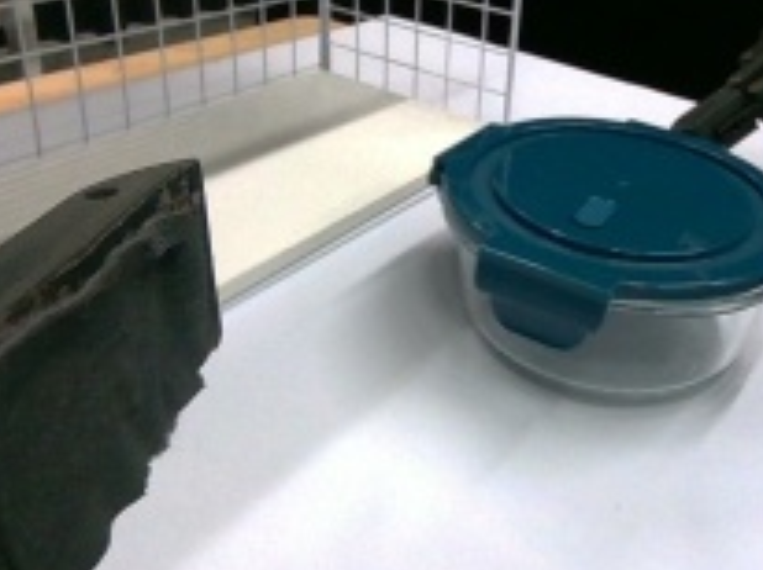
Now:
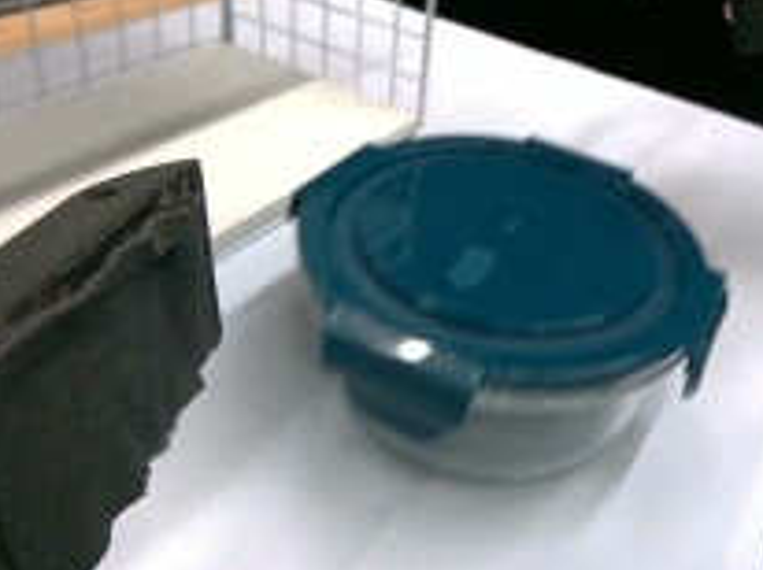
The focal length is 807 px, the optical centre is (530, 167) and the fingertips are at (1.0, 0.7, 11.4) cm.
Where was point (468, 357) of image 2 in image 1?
[602, 272]
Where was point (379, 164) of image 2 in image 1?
[506, 137]
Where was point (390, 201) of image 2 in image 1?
[519, 164]
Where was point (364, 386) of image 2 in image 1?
[510, 306]
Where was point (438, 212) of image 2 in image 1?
[561, 172]
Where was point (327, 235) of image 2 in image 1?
[470, 187]
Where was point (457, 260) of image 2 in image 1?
[582, 206]
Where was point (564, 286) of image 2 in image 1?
[675, 225]
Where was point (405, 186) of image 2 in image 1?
[530, 153]
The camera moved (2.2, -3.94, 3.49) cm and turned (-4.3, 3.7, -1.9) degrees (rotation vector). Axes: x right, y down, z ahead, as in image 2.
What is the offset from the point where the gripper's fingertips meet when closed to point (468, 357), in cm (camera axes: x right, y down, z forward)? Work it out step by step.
In image 1: (602, 272)
Lens distortion: small
Without the rotation = (602, 272) rotated by (4.3, -3.7, 1.9) degrees = (547, 212)
Parallax in y = 212 - 357 = -145 px
Pixels from centre = 212 - 167 = 45 px
Depth = (focal length * move down - pixels from centre * move ahead) / parallax = (807 * (-3.94) - 45 * 3.49) / (-145) = (-3179.58 - 157.05) / (-145) = -3336.63 / (-145) = 23.0 cm
Right of the camera = (x - centre x) * depth / focal length = (468 - 530) * 23.0 / 807 = -1.8 cm
Down from the camera = (y - centre y) * depth / focal length = (357 - 167) * 23.0 / 807 = 5.4 cm
From the fingertips = (right, down, depth) - fingertips = (-1.8, 5.4, 23.0) - (1.0, 0.7, 11.4) = (-2.8, 4.7, 11.6) cm
Between the fingers? no
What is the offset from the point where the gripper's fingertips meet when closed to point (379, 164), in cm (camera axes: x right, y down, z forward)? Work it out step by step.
In image 1: (506, 137)
Lens distortion: small
Without the rotation = (506, 137) rotated by (4.3, -3.7, 1.9) degrees = (455, 74)
Parallax in y = 74 - 164 = -90 px
Pixels from centre = 74 - 167 = -93 px
Depth = (focal length * move down - pixels from centre * move ahead) / parallax = (807 * (-3.94) - (-93) * 3.49) / (-90) = (-3179.58 - (-324.57)) / (-90) = -2855.01 / (-90) = 31.7 cm
Right of the camera = (x - centre x) * depth / focal length = (379 - 530) * 31.7 / 807 = -5.9 cm
Down from the camera = (y - centre y) * depth / focal length = (164 - 167) * 31.7 / 807 = -0.1 cm
From the fingertips = (right, down, depth) - fingertips = (-5.9, -0.1, 31.7) - (1.0, 0.7, 11.4) = (-6.9, -0.8, 20.3) cm
Between the fingers? no
